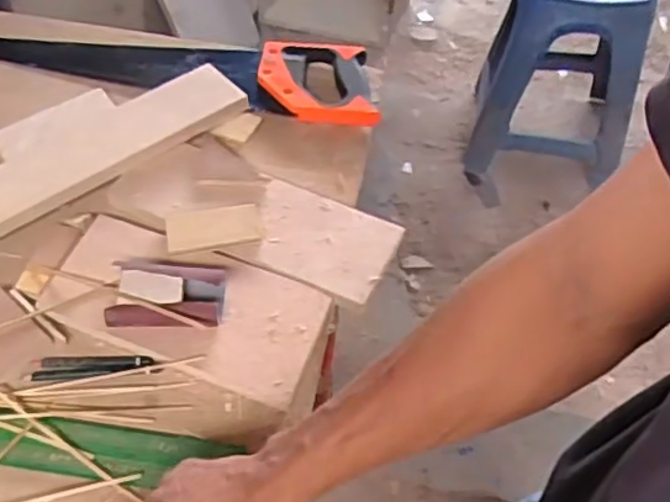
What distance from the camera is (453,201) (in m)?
1.837

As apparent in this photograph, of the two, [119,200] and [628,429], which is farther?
[119,200]

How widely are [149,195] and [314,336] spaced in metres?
0.222

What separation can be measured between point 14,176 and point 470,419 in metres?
0.509

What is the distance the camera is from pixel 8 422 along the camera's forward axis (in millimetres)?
568

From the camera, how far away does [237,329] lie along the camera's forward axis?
0.633 metres

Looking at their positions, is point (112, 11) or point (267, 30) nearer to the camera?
point (112, 11)

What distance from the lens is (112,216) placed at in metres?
0.702

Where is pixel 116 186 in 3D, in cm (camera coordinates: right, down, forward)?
(-22.1, -6.5, 71.2)

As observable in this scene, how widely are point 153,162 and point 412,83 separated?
146.2cm

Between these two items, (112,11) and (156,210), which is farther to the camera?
(112,11)

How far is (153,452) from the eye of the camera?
578mm

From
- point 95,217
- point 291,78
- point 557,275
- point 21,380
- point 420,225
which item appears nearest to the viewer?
point 557,275

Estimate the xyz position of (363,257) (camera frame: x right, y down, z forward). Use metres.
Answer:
(0.024, 0.005, 0.687)

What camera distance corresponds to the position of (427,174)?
186.7cm

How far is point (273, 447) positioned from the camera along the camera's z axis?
48.8 cm

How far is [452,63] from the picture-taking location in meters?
2.160

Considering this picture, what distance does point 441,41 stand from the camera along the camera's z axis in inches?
86.86

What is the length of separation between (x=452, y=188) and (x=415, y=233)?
19.2 cm

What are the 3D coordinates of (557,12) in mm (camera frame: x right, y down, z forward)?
(450, -493, 1573)

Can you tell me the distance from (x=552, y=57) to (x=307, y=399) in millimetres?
1603

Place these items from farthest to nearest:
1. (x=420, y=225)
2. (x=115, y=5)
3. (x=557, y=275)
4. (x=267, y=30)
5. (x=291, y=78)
(x=267, y=30) → (x=420, y=225) → (x=115, y=5) → (x=291, y=78) → (x=557, y=275)

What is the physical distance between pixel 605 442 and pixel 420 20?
1.978 meters
